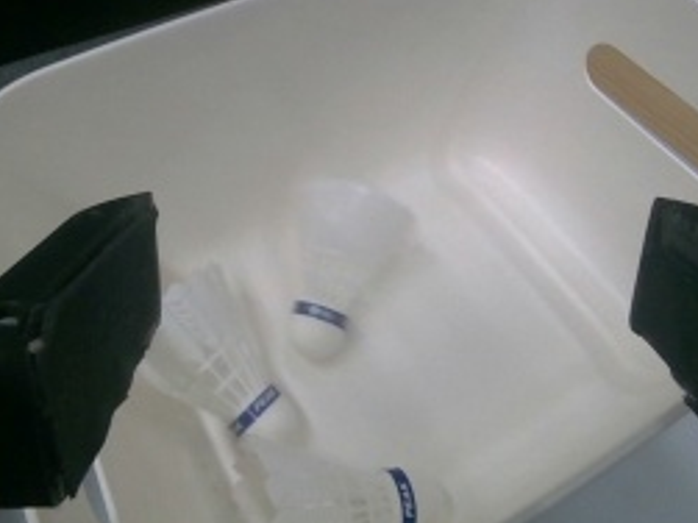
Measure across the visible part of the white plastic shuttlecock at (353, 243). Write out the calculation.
Real size: about 8.4 cm
Edge pixels: (346, 335), (359, 185)
Size in the image = sqrt((359 - 346)^2 + (335 - 185)^2) = 151 px
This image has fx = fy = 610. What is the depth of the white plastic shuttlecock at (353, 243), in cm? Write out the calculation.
Depth = focal length * real size / size in the image = 610 * 8.4 / 151 = 33.9 cm
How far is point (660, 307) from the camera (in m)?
0.087
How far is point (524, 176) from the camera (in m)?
0.339
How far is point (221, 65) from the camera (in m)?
0.237
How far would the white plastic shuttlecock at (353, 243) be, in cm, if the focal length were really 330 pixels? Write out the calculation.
Depth = focal length * real size / size in the image = 330 * 8.4 / 151 = 18.4 cm
